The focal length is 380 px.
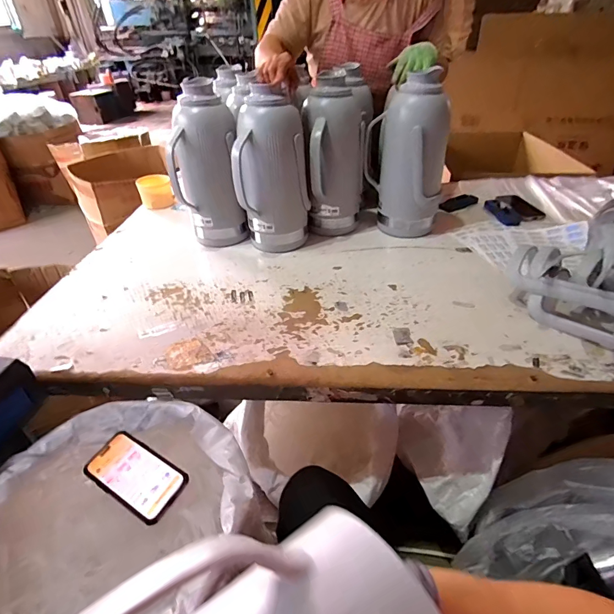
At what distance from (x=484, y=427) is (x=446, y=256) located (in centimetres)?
42.0

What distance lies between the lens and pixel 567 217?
1.114 metres

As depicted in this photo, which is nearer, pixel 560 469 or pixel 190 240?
pixel 560 469

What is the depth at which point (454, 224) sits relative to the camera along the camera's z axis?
1088 mm

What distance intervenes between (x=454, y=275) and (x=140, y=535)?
79.4 centimetres

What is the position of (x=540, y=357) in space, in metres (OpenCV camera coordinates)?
(0.406, 0.088, 0.659)

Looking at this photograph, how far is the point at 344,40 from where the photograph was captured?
1.076m

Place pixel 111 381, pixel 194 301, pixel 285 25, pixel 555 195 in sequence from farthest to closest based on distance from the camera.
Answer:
pixel 555 195, pixel 285 25, pixel 194 301, pixel 111 381

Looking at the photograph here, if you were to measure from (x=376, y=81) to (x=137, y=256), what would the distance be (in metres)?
0.835

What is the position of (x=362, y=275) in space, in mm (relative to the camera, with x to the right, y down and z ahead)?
(132, -76, 904)

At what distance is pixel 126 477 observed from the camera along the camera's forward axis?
60.0cm

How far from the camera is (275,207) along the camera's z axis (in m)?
0.937

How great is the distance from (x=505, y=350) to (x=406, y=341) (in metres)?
0.172

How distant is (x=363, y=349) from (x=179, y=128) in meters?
0.648

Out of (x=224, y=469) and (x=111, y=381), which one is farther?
(x=111, y=381)

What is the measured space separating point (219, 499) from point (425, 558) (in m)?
0.611

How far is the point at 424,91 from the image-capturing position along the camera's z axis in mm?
879

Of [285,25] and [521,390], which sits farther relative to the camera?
[285,25]

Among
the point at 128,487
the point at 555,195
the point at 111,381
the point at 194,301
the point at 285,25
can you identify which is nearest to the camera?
the point at 128,487

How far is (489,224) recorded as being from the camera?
1098 mm

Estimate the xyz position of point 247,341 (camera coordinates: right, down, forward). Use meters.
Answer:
(-0.113, 0.066, 0.715)

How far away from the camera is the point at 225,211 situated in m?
0.979

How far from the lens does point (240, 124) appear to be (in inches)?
33.78
